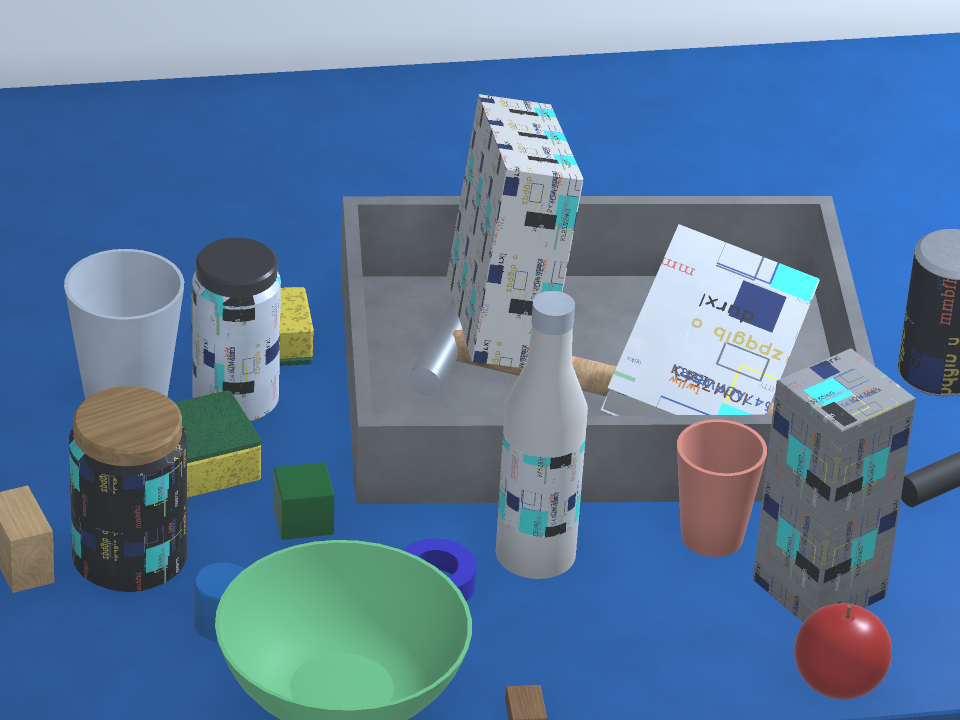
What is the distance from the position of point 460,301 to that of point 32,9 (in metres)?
0.53

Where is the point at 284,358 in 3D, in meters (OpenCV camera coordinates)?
(-0.155, -0.001, 2.870)

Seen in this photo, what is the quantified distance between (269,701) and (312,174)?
722 millimetres

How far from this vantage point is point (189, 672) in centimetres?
258.4

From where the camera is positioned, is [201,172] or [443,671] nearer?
[443,671]

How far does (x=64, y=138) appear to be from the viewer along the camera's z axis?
3.12 metres

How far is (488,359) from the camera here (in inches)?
108.00

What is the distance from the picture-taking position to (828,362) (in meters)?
2.60

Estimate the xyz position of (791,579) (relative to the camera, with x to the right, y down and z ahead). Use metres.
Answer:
(0.227, 0.160, 2.650)

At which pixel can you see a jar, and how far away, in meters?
[237, 323], 2.748 meters

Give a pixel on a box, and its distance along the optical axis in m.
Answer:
[511, 225], 2.711 m

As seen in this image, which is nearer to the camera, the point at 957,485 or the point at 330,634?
the point at 330,634

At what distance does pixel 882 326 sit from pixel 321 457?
0.49 meters

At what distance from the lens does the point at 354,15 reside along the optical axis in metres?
3.19

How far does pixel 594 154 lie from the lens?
3.13 meters

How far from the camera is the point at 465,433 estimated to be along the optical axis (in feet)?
8.88

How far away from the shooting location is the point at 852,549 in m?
2.62

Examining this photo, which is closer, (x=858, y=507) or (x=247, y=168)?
(x=858, y=507)

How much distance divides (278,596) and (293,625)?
24 millimetres
